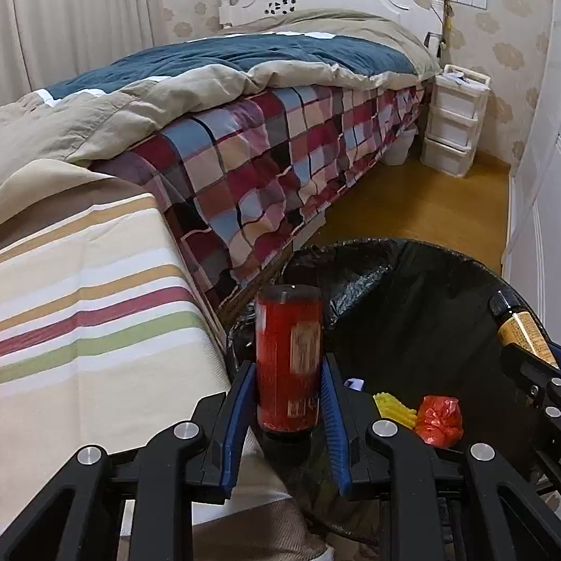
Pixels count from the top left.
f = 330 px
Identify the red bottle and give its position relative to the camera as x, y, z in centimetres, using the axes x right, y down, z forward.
(0.1, 2.3, 10.8)
